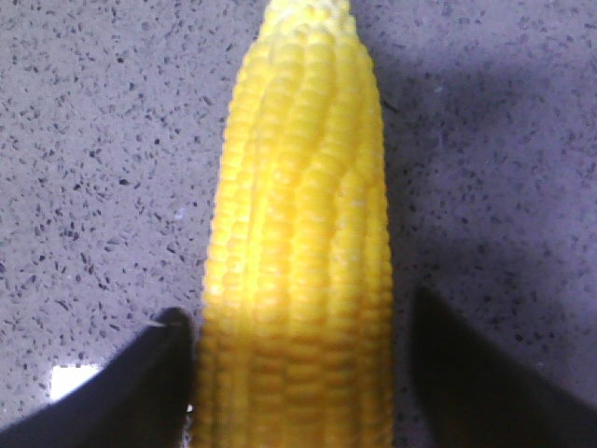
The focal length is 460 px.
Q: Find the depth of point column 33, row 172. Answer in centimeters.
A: Depth: 15.9 centimeters.
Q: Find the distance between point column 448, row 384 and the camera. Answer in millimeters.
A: It's about 93 millimeters away.
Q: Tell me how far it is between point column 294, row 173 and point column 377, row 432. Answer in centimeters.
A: Best guess: 6.3 centimeters.
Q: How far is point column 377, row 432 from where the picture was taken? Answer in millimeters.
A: About 105 millimeters from the camera.
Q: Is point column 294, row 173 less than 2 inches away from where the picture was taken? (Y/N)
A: N
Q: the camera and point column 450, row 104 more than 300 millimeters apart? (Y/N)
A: N
